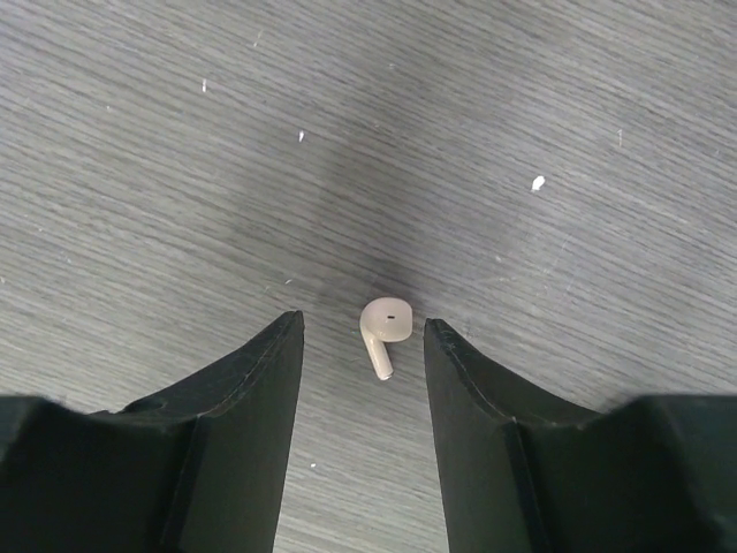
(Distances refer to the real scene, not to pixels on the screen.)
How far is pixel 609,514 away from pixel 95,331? 17.4 cm
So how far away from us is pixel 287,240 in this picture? 15.5 cm
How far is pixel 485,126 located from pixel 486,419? 10.6 cm
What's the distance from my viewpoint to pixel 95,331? 16.4 cm
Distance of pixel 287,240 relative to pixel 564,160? 9.7 cm
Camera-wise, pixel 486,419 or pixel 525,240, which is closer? pixel 486,419
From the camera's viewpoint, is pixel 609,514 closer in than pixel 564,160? yes
